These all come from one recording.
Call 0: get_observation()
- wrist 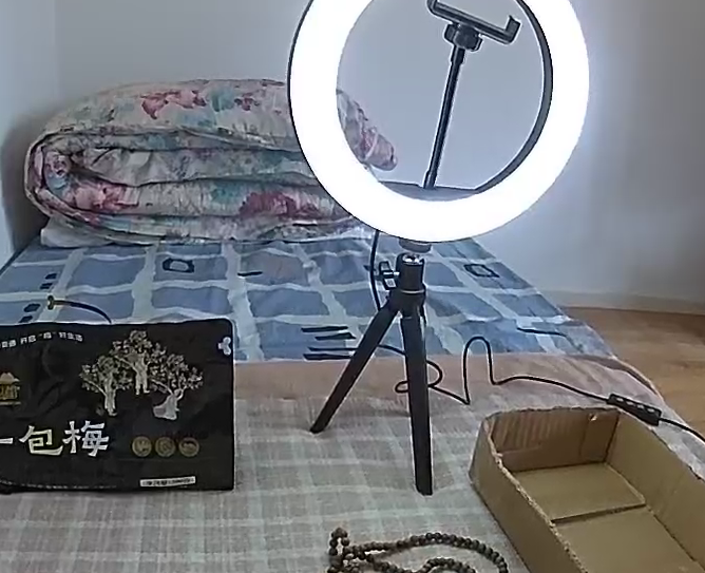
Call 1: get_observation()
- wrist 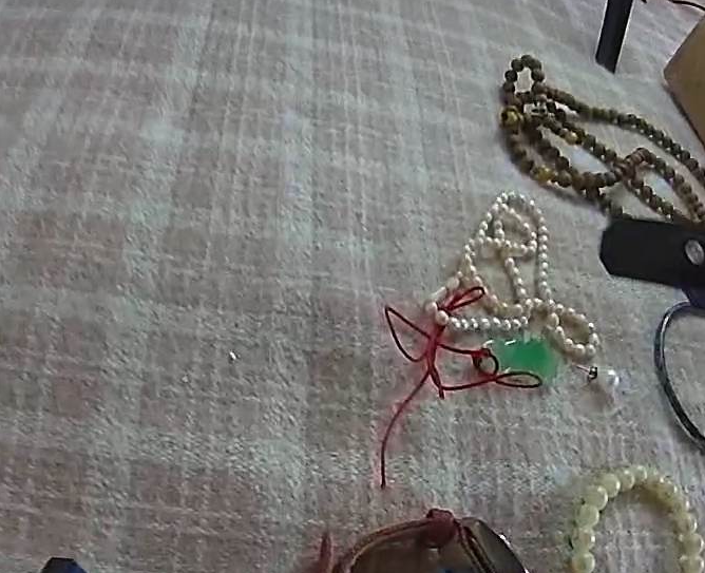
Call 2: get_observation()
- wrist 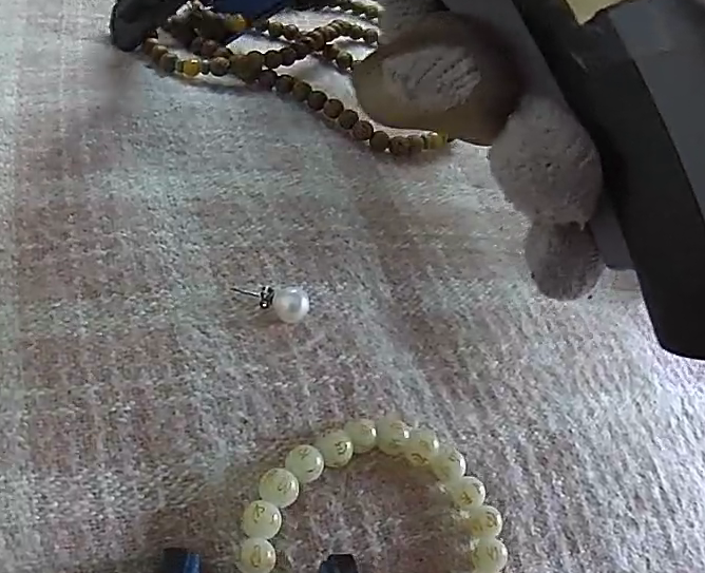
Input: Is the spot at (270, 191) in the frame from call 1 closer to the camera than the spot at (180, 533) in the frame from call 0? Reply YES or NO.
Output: YES
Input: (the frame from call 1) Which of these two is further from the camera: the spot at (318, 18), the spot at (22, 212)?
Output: The spot at (318, 18)
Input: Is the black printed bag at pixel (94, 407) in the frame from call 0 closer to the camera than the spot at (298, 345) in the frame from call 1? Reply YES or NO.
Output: NO
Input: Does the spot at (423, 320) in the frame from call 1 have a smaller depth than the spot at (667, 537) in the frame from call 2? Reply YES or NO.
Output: NO
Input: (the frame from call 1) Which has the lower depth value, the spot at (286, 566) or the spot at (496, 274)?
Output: The spot at (286, 566)
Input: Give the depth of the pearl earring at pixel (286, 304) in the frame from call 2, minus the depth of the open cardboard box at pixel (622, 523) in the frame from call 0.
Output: -0.36 m
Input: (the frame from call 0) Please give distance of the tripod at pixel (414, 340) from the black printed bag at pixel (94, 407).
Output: 0.28 m
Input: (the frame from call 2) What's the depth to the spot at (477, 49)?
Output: 0.11 m
